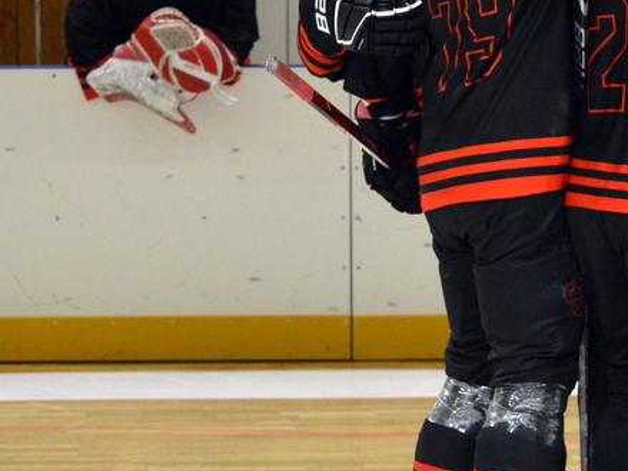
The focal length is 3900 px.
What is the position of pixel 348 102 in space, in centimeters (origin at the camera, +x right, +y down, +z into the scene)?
(13, -50, 1453)

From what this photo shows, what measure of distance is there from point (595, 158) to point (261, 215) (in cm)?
780

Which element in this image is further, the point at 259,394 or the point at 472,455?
the point at 259,394

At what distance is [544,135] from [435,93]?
327 millimetres

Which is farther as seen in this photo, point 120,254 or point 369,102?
point 120,254

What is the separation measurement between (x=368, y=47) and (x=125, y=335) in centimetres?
784

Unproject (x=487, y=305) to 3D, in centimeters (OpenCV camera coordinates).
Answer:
(31, 12, 690)

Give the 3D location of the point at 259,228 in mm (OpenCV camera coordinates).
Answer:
(-203, -27, 14600)

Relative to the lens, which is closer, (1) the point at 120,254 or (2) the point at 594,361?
(2) the point at 594,361

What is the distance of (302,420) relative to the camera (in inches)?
479

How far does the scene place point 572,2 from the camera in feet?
22.6

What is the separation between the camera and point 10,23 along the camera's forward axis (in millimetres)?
16751

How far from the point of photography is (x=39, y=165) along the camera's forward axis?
14.6 m

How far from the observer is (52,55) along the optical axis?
1703cm

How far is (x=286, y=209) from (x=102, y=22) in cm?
98

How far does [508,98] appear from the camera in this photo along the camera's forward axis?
22.3ft

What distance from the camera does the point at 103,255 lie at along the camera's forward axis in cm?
1464

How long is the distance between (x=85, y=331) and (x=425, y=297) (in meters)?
1.29

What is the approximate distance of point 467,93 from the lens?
6.91 m

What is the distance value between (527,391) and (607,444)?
0.32 metres

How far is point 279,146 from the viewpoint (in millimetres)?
14518
